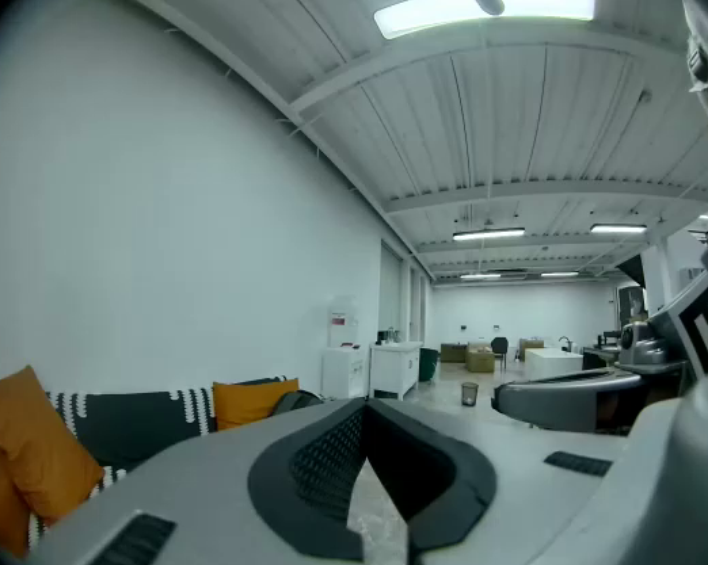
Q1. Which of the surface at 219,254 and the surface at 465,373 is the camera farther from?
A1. The surface at 465,373.

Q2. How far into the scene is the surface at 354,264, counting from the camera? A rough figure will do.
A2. 8 ft.

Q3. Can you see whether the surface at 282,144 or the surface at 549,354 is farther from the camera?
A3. The surface at 549,354.

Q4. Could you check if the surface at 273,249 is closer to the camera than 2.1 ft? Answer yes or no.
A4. No.

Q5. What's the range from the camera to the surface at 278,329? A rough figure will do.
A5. 5 ft.

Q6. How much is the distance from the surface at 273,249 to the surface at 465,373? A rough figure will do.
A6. 15 ft.

